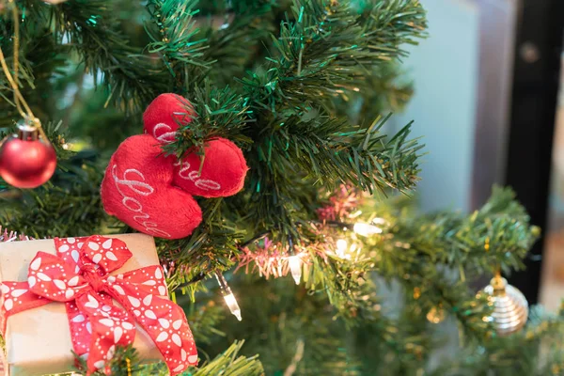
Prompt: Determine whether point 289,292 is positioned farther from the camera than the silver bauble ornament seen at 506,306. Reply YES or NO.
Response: YES.

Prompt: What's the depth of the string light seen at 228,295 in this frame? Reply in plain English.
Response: It's about 52.7 centimeters away.

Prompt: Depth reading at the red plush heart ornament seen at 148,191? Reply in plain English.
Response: Its depth is about 49.1 centimeters.

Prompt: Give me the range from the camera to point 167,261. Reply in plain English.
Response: It's roughly 52.6 centimeters from the lens.

